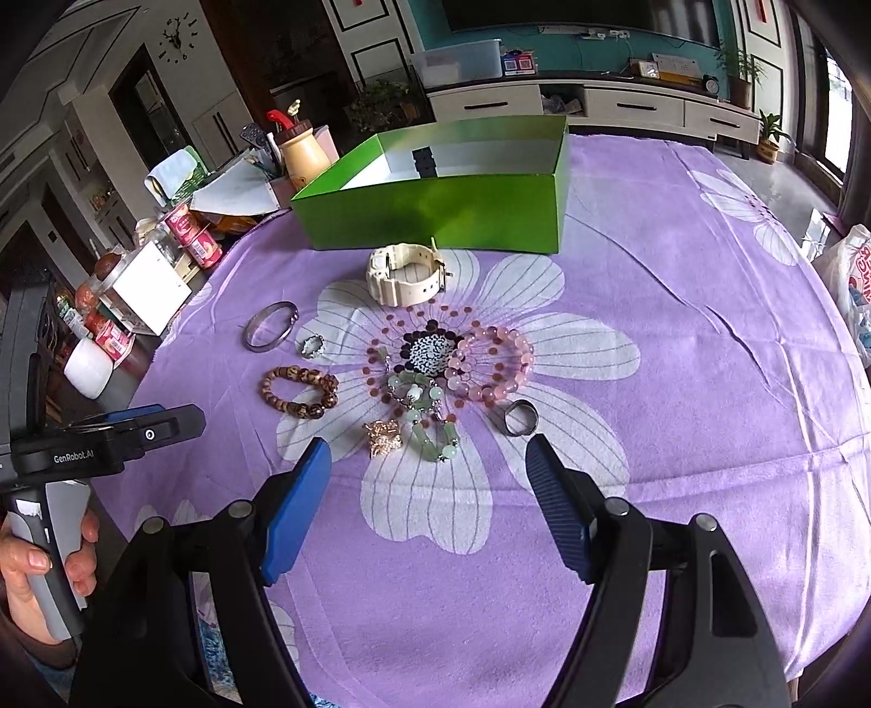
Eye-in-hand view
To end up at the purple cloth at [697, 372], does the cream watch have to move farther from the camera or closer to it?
closer
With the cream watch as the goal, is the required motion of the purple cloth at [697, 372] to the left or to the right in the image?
left
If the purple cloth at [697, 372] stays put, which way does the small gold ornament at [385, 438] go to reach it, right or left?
right
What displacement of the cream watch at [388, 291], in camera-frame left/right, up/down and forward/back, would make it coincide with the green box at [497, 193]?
right by 83 mm, up by 76 mm and back by 15 mm
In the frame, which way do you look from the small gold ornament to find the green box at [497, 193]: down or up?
up
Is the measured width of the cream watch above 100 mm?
no
